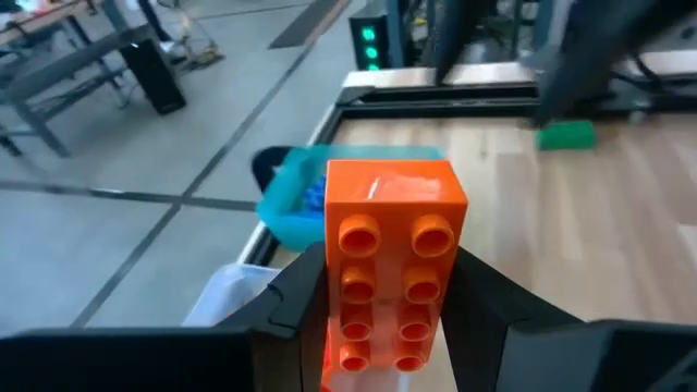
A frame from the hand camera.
In this image, is the orange block narrower than 75 mm? Answer: yes
Give your best guess for how wide the green brick is. I need it in millimeters. Digits only. Answer: 33
I need to know which of the orange block and the green brick is farther from the camera. Answer: green brick
